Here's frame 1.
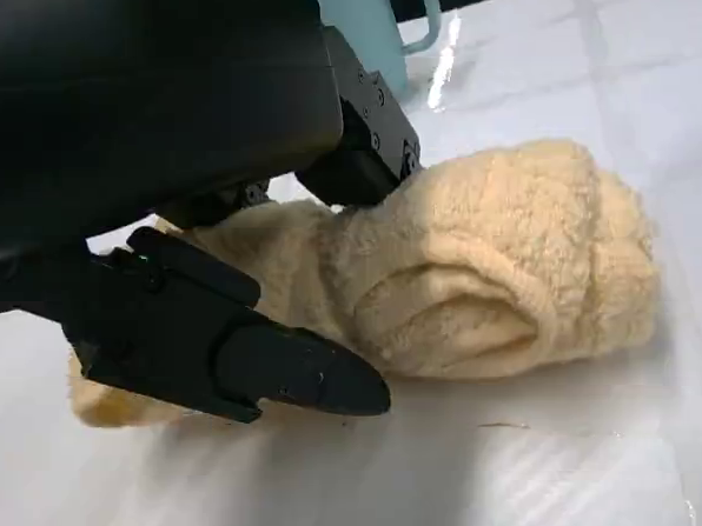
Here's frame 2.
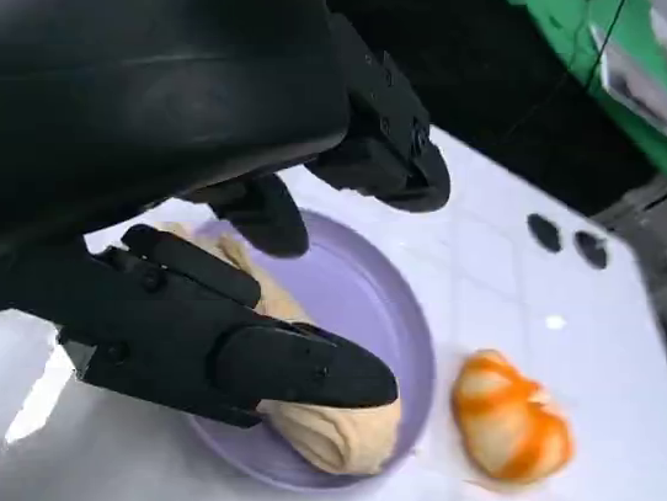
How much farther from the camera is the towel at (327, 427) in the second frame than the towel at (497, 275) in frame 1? 145 mm
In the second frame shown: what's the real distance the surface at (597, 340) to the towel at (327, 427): 398 mm
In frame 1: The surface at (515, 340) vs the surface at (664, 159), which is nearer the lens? the surface at (515, 340)
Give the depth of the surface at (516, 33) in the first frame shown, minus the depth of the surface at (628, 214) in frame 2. -596 mm
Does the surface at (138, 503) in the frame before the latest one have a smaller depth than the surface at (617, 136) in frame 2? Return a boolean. true
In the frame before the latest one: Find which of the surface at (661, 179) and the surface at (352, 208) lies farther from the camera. the surface at (661, 179)
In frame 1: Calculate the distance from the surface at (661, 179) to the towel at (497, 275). 112 mm
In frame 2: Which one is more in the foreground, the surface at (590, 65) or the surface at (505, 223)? the surface at (505, 223)
